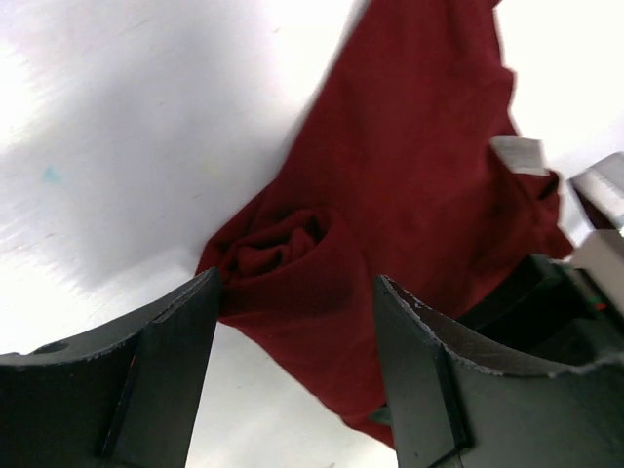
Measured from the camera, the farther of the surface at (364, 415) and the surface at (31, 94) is the surface at (364, 415).
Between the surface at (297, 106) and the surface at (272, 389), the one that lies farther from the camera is the surface at (272, 389).
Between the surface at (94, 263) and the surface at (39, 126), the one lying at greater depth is the surface at (94, 263).
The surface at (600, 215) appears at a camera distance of 17.1 centimeters.
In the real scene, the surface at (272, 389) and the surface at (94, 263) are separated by 13.0 centimeters, point to point.
